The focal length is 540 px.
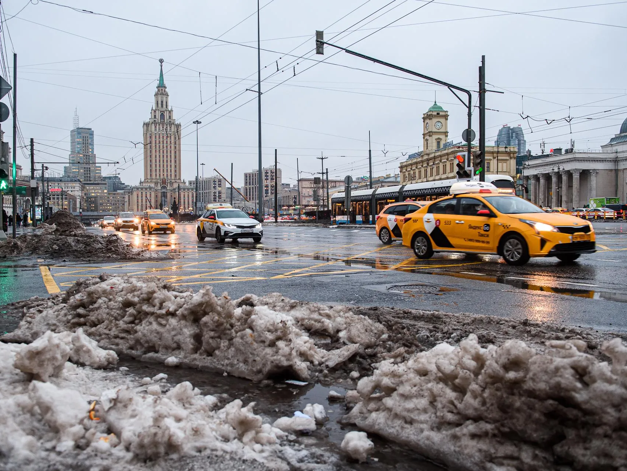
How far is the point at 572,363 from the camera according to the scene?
2.27m

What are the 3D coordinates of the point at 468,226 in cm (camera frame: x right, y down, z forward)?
(339, -19, 1194)

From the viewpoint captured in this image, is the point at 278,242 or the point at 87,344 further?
the point at 278,242

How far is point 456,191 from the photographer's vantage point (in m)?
16.4

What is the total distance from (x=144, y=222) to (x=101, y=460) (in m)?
32.5

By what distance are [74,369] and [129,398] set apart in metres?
0.95

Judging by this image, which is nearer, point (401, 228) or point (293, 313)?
point (293, 313)

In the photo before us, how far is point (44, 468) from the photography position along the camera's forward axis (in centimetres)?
214

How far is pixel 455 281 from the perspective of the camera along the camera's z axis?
8.44 m

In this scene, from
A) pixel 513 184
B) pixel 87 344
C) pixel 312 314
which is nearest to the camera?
pixel 87 344

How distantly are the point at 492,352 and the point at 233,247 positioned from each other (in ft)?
51.0

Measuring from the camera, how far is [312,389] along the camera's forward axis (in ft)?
11.0

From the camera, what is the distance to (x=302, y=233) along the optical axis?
3031 centimetres

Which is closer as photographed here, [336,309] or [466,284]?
[336,309]

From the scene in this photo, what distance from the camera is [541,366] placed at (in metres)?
2.33

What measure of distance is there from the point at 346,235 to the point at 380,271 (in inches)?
636

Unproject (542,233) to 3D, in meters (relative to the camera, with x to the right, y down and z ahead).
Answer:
(4.43, -0.04, 10.58)

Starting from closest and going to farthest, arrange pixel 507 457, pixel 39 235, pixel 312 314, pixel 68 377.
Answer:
pixel 507 457, pixel 68 377, pixel 312 314, pixel 39 235

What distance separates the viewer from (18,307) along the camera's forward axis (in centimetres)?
578

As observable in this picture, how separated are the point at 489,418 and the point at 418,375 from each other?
0.49 m

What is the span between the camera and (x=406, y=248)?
1618 centimetres

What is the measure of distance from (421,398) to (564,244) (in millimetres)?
9007

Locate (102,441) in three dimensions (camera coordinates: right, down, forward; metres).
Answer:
(-0.89, 0.87, 2.28)
